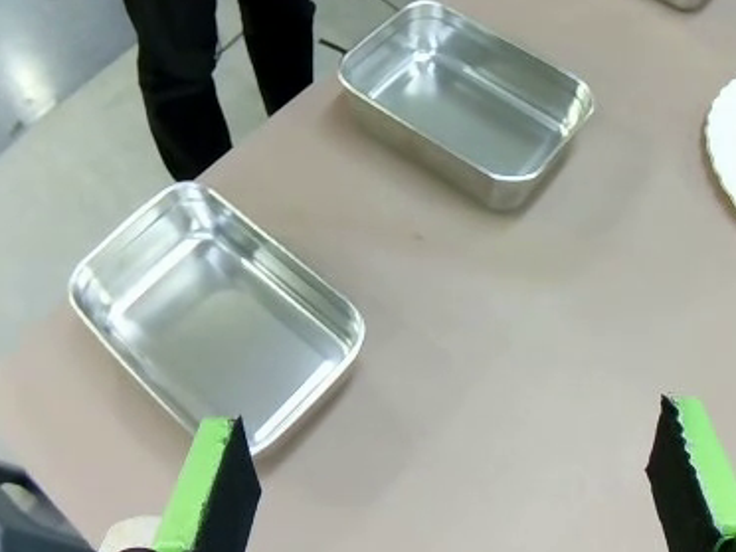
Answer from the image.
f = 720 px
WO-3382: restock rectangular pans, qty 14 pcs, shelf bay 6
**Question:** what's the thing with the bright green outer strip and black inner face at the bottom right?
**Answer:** a gripper finger

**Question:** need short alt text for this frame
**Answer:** Two empty rectangular pans on a table, seen between gripper fingers

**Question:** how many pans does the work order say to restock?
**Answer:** 14 pcs

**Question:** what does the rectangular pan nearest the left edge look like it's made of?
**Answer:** It looks like shiny metal, probably stainless steel.

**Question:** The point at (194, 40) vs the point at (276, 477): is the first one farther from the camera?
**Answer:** Yes.

